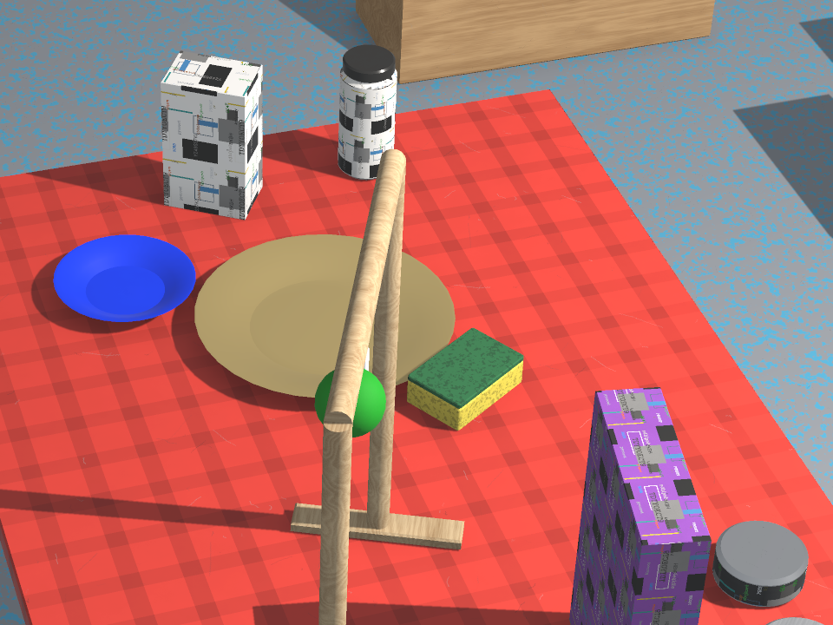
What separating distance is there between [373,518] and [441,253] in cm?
44.5

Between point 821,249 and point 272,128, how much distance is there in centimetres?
93.6

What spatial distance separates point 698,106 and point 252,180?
1.714 metres

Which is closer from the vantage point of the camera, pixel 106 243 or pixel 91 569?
pixel 91 569

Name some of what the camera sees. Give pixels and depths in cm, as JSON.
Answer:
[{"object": "box", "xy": [638, 519], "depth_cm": 192.9}]

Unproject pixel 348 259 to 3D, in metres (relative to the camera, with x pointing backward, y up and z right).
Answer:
(-2.601, 0.057, -0.072)

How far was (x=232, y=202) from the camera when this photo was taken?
104.61 inches

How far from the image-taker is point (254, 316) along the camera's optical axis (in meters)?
2.533

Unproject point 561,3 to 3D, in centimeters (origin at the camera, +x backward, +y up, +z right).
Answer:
(-425.2, 53.6, 25.2)

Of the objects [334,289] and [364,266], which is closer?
[364,266]

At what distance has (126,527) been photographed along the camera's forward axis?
228.9 cm

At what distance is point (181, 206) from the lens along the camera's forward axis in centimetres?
267.7

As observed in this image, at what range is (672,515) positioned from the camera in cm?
193.4

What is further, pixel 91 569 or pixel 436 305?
pixel 436 305

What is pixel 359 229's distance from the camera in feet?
8.739

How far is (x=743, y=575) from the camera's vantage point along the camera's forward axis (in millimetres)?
2225

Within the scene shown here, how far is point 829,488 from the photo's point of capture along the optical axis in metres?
3.488

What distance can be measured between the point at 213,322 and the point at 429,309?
8.80 inches
